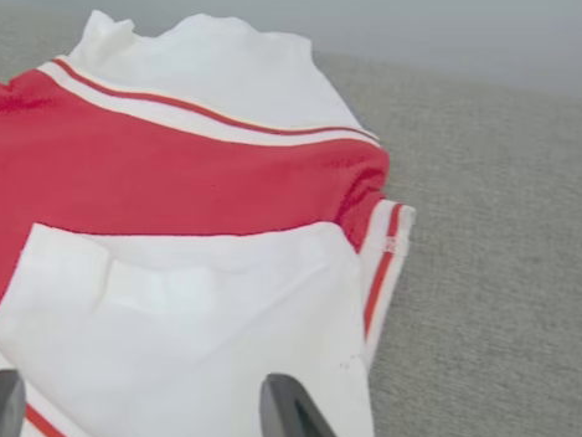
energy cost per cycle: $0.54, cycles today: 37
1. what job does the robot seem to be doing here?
It seems to be handling or folding fabric items.
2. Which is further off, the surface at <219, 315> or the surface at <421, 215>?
the surface at <421, 215>
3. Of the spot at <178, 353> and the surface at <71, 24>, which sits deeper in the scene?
the surface at <71, 24>
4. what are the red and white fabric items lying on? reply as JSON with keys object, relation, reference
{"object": "red and white fabric items", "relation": "on", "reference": "grey textured surface"}
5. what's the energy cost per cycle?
$0.54 per cycle
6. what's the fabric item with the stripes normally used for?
It looks like clothing, so it's normally worn on the body.
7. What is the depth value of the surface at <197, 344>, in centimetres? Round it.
20 cm
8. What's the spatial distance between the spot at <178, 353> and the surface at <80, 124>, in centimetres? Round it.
13 cm
